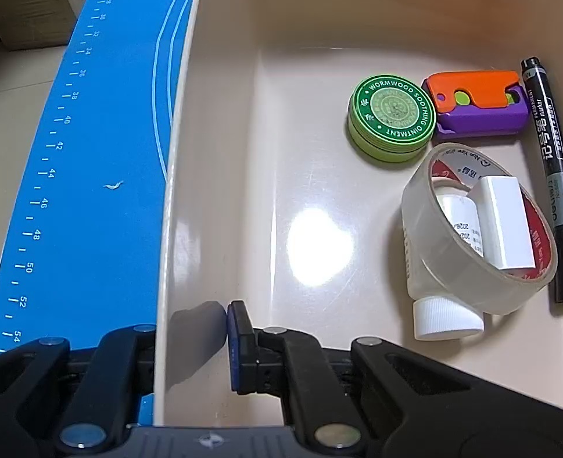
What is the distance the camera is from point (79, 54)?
261 mm

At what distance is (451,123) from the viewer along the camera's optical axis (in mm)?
225

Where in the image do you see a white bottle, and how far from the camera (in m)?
(438, 286), 0.173 m

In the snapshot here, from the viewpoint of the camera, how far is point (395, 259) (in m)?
0.21

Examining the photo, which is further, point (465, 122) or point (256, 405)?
point (465, 122)

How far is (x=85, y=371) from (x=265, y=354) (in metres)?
0.04

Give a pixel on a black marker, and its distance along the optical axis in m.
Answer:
[555,175], 0.207 m

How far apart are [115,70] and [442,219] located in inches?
8.58

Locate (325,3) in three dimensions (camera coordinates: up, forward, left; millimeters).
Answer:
(133, 234, -30)

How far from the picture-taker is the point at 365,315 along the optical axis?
0.20 m

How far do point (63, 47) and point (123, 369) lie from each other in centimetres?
102.7

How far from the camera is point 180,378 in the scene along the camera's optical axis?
0.09 metres

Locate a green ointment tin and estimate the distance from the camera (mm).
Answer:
[390, 117], 221 mm

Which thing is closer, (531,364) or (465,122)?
(531,364)

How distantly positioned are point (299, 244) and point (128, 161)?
0.11 metres

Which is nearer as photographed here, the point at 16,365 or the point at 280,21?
the point at 16,365

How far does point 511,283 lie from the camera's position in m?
0.16

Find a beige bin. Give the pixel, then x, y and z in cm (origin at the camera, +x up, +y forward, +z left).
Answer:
(200, 18), at (6.4, 11.9, 2.3)

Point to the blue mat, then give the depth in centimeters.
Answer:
(96, 106), 24.4 centimeters

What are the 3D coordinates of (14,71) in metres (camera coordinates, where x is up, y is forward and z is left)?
(0.375, 0.839, 0.626)

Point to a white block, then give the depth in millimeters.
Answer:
(505, 228), 178 millimeters

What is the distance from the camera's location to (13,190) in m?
0.72

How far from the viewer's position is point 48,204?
219 millimetres
